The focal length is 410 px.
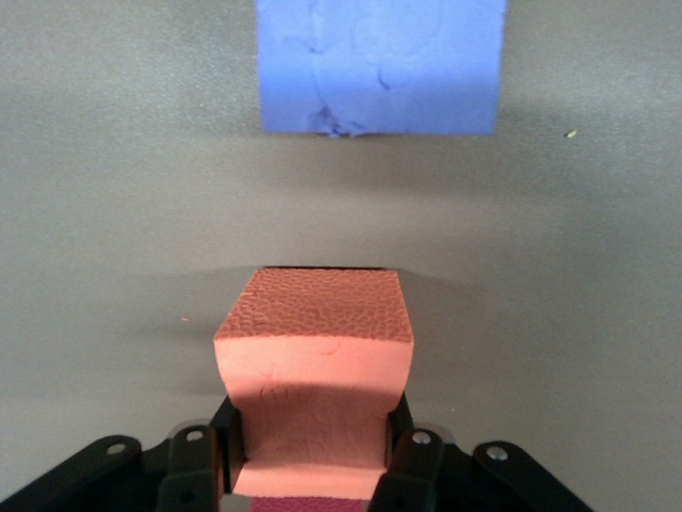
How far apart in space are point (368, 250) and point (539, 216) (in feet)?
0.245

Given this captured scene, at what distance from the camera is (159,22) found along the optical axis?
0.501 ft

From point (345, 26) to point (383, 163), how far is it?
0.238 ft

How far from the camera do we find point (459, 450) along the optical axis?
117 millimetres

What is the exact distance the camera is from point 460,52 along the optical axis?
102 mm

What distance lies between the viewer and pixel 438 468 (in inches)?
4.06

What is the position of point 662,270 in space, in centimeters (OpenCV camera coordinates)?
(14.2, 0.4, 18.3)

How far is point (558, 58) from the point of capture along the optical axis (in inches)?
6.13

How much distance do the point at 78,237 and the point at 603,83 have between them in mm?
226

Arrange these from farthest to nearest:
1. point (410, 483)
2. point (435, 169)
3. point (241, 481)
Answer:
point (435, 169)
point (241, 481)
point (410, 483)

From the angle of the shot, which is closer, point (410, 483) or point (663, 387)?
point (410, 483)

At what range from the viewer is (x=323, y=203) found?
17.5 centimetres

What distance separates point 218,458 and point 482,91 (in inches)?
4.68

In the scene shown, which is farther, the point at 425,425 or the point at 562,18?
the point at 425,425

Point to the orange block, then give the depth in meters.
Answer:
(313,368), 0.125 meters

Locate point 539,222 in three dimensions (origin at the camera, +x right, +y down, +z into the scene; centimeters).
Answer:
(8.4, -1.6, 17.7)

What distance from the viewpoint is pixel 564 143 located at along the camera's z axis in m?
0.166

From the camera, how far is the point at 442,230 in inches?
7.02
